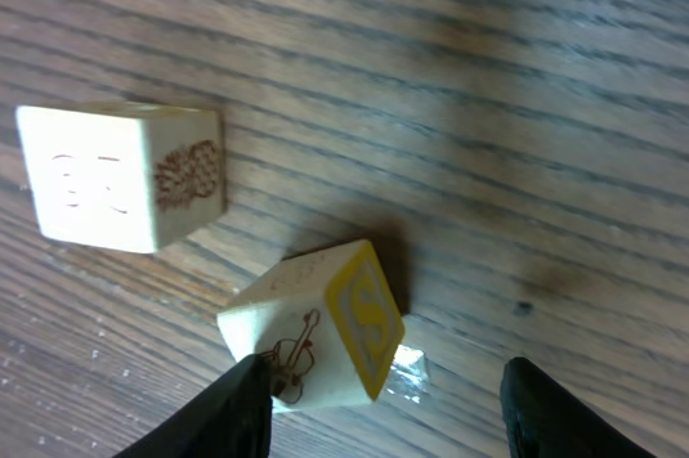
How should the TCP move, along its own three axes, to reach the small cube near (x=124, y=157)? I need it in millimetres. Move 58mm to the left, 48mm up and 14mm forward.
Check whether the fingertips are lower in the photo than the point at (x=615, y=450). No.
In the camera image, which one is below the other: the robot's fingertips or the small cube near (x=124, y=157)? The robot's fingertips appear below the small cube near (x=124, y=157) in the camera image.
